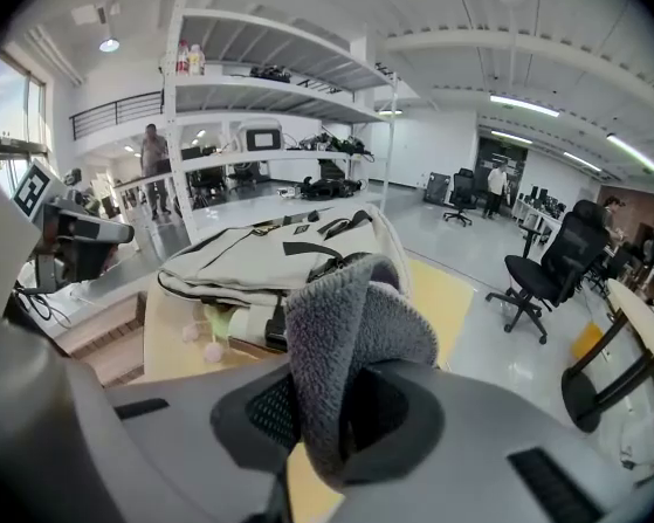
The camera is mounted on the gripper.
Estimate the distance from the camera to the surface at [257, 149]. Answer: 1.0 meters
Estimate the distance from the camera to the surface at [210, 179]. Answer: 3.5 meters
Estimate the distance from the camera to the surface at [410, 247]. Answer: 2.2 meters
